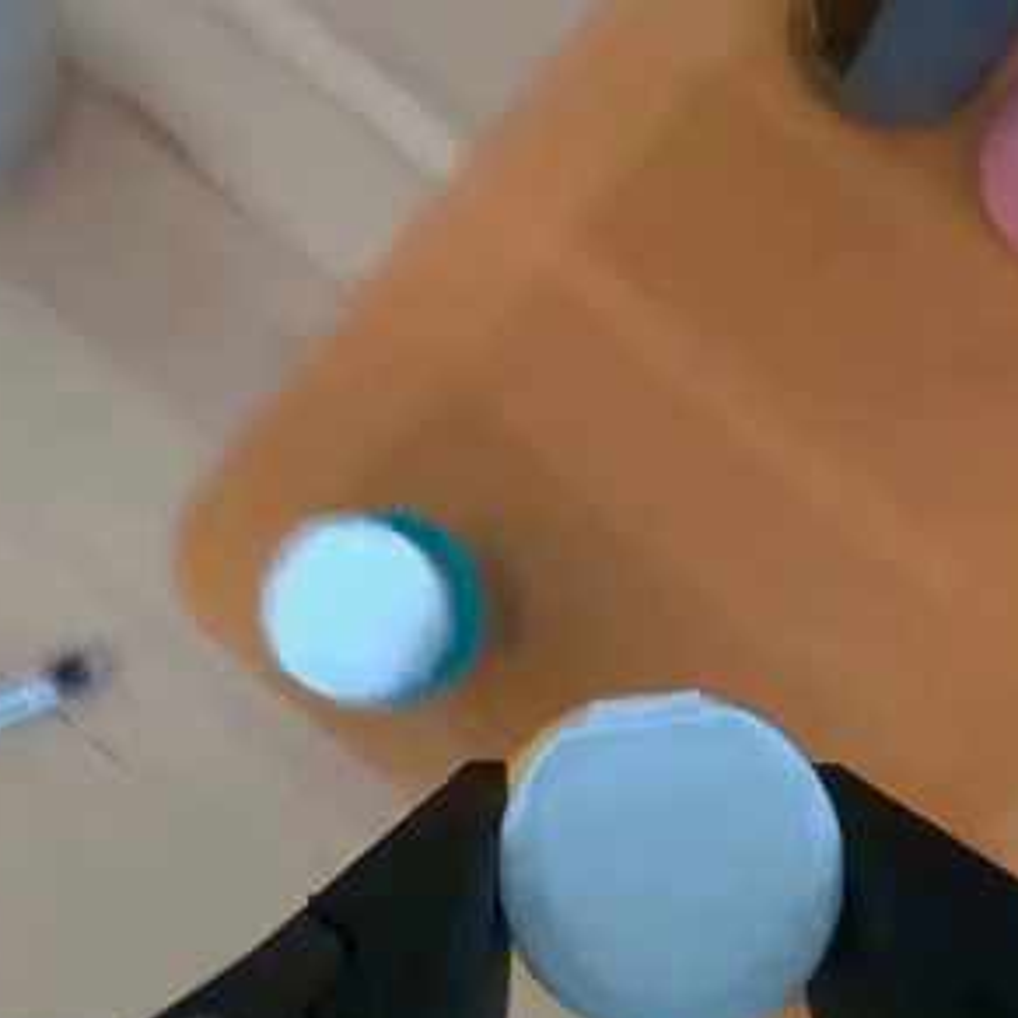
is the white cap located at (355, 610) over 2 inches wide
(1) No (2) Yes
(1) No
